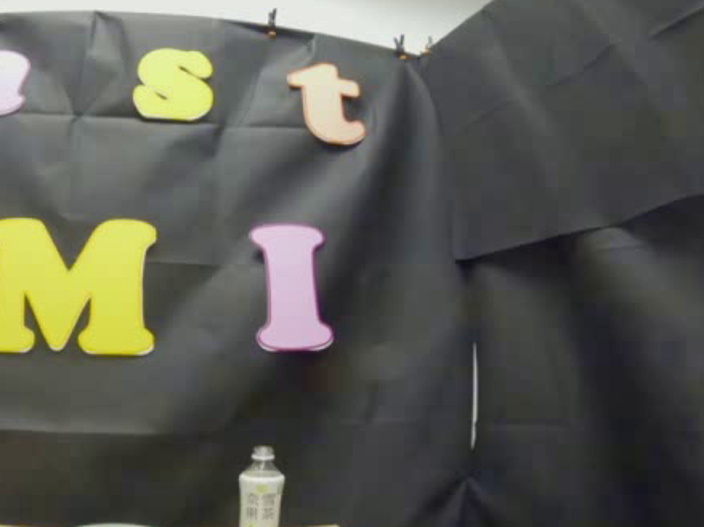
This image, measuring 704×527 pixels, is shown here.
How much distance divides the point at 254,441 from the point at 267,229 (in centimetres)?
50.6

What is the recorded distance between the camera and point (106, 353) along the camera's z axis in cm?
87.9

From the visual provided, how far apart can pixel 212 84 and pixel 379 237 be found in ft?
1.93

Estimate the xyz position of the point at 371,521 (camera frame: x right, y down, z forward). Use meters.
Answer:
(0.077, 0.620, 0.987)

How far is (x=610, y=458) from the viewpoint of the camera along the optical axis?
2.556ft

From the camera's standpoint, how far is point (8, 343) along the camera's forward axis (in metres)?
0.80

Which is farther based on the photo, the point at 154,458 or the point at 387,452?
the point at 387,452

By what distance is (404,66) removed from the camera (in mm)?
1459

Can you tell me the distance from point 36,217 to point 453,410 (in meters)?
1.03

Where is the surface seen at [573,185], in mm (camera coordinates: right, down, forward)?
(461, -193, 969)

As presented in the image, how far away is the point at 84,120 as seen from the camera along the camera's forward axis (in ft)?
3.32

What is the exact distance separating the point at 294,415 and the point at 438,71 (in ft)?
3.74

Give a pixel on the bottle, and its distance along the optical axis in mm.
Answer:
(260,514), 598 mm

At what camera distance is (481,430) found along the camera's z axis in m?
1.10

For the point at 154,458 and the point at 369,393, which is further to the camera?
the point at 369,393

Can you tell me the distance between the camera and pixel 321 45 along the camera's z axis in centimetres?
138.0

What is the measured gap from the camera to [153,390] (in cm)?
89.0

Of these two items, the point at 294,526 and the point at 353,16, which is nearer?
the point at 294,526
